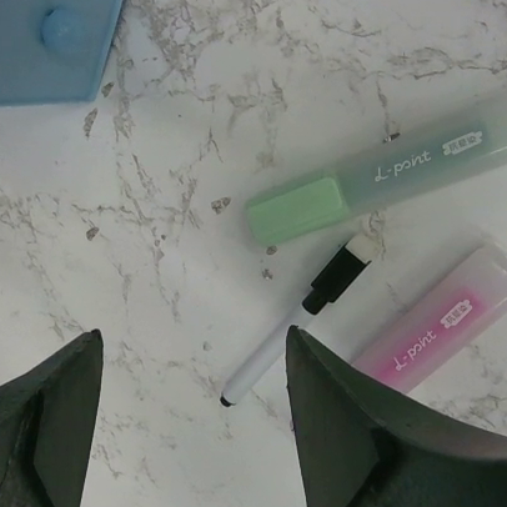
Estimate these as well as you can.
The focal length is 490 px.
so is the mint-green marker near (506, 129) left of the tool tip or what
no
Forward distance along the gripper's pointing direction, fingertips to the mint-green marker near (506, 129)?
~2.6 inches
